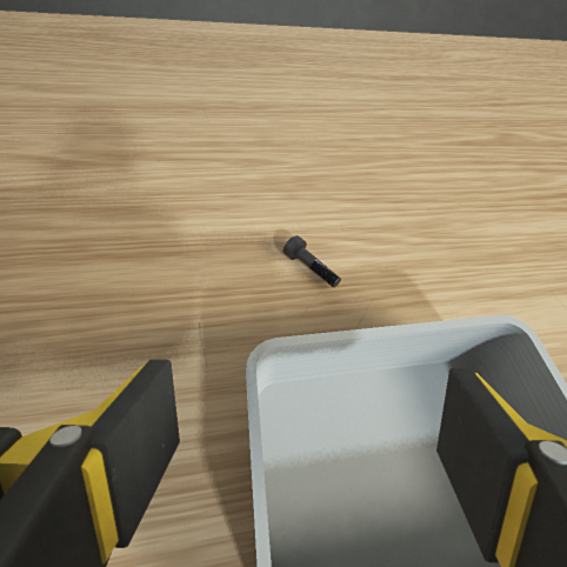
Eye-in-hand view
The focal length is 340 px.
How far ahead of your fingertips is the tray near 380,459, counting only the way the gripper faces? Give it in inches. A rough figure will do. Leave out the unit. 2
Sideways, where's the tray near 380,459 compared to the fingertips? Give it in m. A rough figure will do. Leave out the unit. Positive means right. 0.03
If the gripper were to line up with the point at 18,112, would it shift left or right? left
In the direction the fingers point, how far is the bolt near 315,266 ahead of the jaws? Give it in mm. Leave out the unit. 126
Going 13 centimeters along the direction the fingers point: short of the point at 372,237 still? Yes.
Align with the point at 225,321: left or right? left
